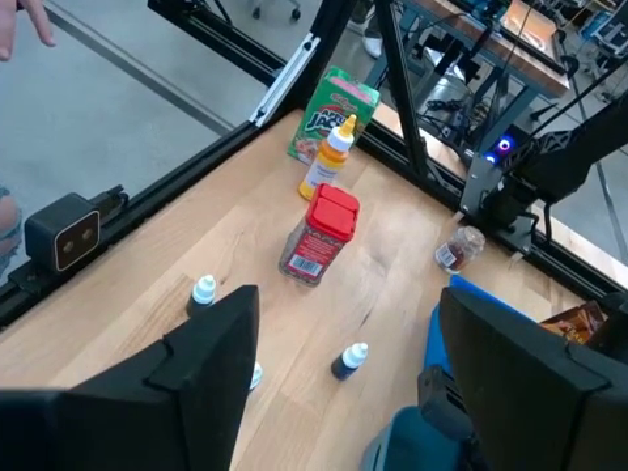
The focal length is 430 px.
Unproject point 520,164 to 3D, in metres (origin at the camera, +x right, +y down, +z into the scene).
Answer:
(0.289, -0.100, 0.592)

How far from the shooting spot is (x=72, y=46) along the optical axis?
1.89 metres

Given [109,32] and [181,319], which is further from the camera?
[109,32]

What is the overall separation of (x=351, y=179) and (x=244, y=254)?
0.748 ft

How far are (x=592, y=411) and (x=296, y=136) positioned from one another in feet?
1.72

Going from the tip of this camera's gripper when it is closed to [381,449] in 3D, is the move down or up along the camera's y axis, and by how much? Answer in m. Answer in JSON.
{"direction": "down", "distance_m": 0.135}

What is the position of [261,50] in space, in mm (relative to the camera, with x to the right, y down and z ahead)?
(-87, -303, 692)

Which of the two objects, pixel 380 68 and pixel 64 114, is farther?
pixel 380 68

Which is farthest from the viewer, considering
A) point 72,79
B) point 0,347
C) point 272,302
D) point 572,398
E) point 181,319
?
point 72,79

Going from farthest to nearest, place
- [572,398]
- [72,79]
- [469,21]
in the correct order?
[72,79] > [469,21] > [572,398]

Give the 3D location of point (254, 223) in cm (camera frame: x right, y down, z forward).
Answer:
(-6.5, -1.4, 46.6)

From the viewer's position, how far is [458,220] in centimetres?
63.6

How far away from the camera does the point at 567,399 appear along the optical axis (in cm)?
6.1

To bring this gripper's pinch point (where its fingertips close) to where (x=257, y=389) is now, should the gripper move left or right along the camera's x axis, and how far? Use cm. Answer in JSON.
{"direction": "left", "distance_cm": 5.7}

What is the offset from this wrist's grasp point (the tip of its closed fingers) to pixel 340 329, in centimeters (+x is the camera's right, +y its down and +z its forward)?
(1.6, 7.5, 31.3)

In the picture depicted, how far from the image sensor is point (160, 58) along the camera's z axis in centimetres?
210.8

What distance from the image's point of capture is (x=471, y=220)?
25.07 inches

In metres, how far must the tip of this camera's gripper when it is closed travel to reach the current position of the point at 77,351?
0.28

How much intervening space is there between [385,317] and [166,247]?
236 mm

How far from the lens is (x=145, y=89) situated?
1906 millimetres

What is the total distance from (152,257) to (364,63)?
2574 mm

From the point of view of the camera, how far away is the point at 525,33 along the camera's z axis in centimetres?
176.4

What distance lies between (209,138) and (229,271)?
1.56 meters

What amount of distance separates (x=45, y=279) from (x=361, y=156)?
45.4cm

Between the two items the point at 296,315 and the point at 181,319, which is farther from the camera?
the point at 296,315

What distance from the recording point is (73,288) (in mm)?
340

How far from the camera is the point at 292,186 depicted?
1.748 feet
